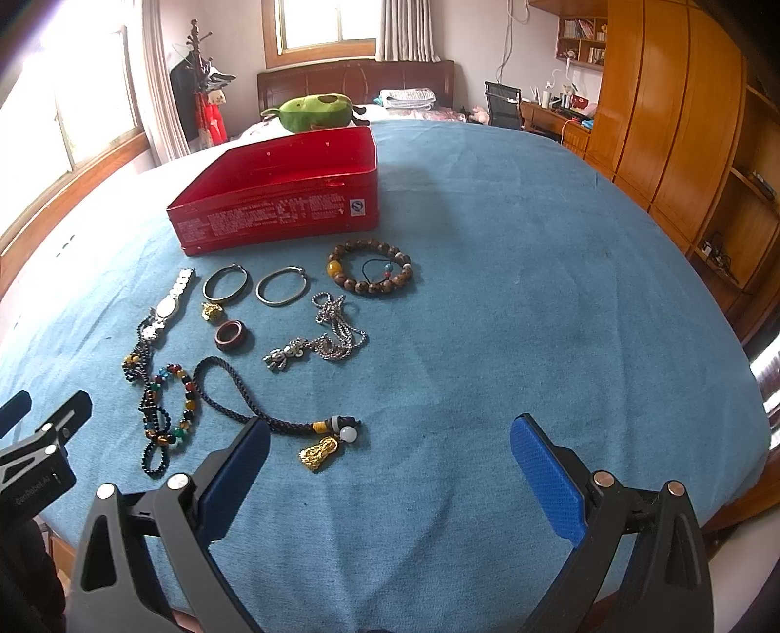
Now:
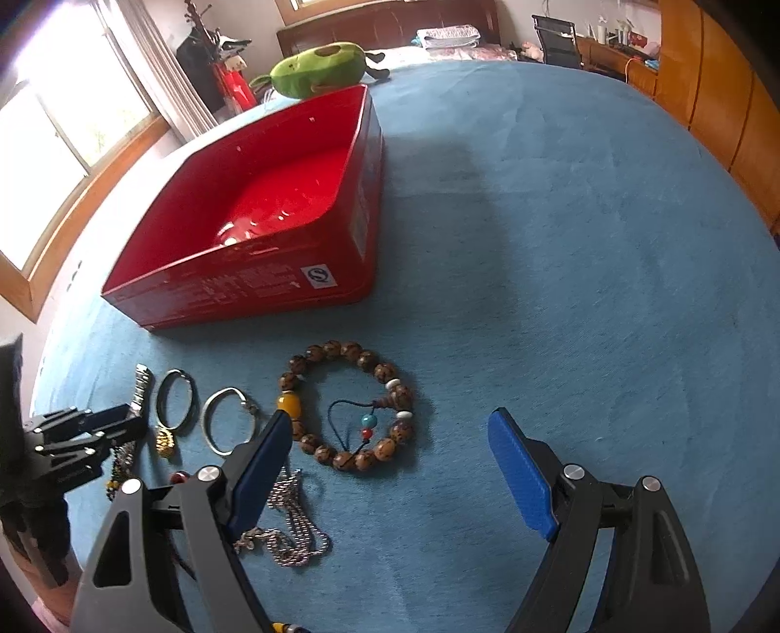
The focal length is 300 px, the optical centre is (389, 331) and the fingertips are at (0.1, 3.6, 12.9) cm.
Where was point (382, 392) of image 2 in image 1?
[392, 260]
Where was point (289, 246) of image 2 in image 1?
[349, 183]
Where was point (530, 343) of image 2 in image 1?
[467, 244]
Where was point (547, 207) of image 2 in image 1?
[473, 198]
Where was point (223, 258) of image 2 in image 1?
[305, 186]
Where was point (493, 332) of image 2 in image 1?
[446, 239]
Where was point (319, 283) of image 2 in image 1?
[355, 212]
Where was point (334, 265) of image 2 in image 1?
[367, 201]
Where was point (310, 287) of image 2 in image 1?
[349, 214]
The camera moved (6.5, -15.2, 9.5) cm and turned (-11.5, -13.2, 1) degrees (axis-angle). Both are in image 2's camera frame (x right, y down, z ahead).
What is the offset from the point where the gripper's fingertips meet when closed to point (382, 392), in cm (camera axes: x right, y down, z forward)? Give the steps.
In image 1: (392, 260)
Lens distortion: small
Corrected for the turn = (392, 260) rotated by (11.5, 13.2, -1) degrees = (464, 188)
Parallax in y = 188 − 392 = -204 px
Pixels from centre = 188 − 331 = -143 px
Depth = (focal length × move down − pixels from centre × move ahead) / parallax = (300 × (-15.2) − (-143) × 9.5) / (-204) = (-4560 − (-1358.5)) / (-204) = -3201.5 / (-204) = 15.7 cm
Right of the camera = (x − centre x) × depth / focal length = (382 − 389) × 15.7 / 300 = -0.4 cm
Down from the camera = (y − centre y) × depth / focal length = (392 − 331) × 15.7 / 300 = 3.2 cm
Offset = (right, down, depth) − fingertips = (-0.4, 3.2, 15.7) − (0.1, 3.6, 12.9) = (-0.5, -0.4, 2.8) cm
Would the fingertips close on that exact spot? no
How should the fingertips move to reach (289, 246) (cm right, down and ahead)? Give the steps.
In image 1: (349, 183)
Lens distortion: too large to triangulate
Estimated depth ≈ 13.8 cm
Right of the camera ≈ -5.0 cm
Down from the camera ≈ -4.2 cm
Offset = (right, down, depth) − fingertips = (-5.0, -4.2, 13.8) − (0.1, 3.6, 12.9) = (-5.1, -7.8, 0.9) cm
Would the fingertips close on that exact spot? no
